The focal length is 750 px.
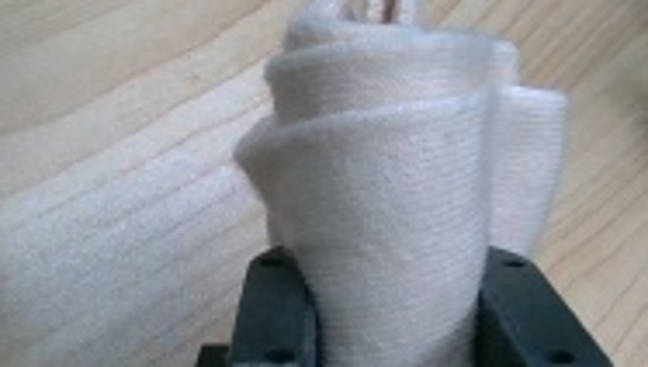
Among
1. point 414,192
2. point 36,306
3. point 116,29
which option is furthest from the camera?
point 116,29

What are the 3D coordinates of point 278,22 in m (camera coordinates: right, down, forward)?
(-0.012, -0.042, 0.203)

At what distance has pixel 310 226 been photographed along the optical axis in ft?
0.294

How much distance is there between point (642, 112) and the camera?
0.773ft

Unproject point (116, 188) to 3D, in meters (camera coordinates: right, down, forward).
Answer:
(-0.044, 0.001, 0.159)

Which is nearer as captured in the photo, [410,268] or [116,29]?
[410,268]

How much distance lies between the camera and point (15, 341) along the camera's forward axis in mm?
134

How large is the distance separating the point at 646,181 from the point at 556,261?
0.049 metres

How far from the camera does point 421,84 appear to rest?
8.6 centimetres

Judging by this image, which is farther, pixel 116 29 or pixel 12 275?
pixel 116 29

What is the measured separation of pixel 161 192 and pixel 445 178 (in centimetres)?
8.9

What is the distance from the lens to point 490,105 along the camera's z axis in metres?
0.094

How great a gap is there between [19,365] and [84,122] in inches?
2.23

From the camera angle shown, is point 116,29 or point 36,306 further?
point 116,29

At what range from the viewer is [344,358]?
0.089 metres

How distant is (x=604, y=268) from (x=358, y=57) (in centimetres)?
13.4

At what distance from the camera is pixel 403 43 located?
86 mm

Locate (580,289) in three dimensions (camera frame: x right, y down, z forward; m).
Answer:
(0.064, 0.027, 0.187)

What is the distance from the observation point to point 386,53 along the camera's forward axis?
3.35 inches

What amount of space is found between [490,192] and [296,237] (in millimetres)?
25

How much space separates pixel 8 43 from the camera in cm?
17.0

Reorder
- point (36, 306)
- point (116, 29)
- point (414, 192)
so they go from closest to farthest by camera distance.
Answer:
point (414, 192) → point (36, 306) → point (116, 29)

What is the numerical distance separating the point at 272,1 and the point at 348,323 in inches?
5.31
